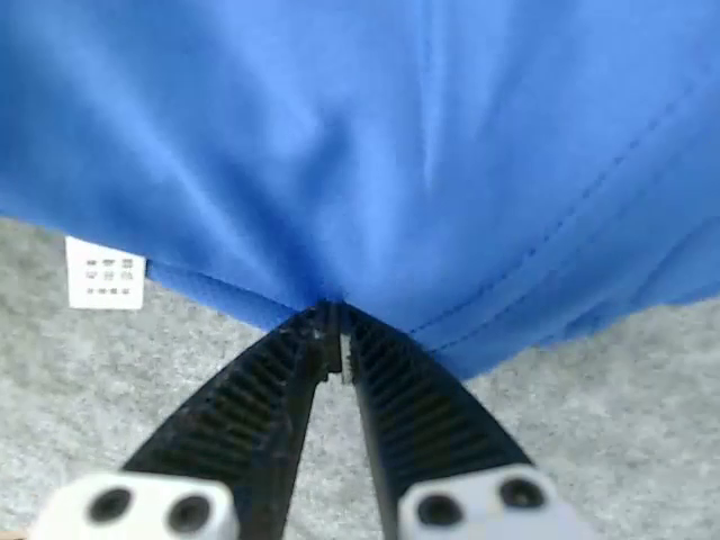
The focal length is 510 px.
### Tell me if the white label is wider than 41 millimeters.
no

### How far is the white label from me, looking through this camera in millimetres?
130

